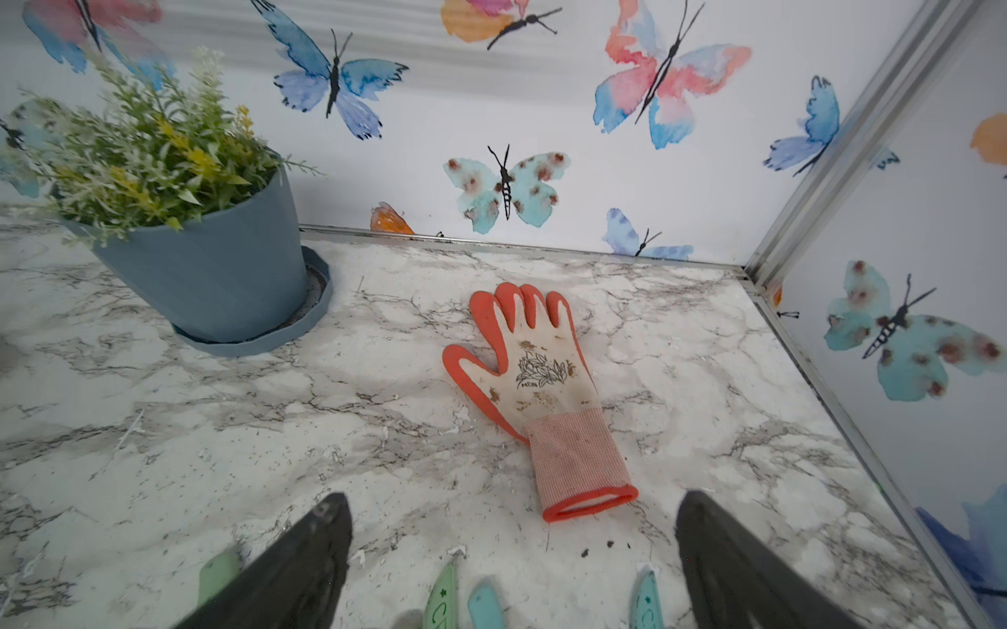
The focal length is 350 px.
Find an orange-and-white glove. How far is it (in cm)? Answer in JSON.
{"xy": [540, 398], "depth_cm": 29.1}
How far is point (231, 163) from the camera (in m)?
0.231
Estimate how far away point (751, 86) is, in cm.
36.4
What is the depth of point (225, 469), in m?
0.248
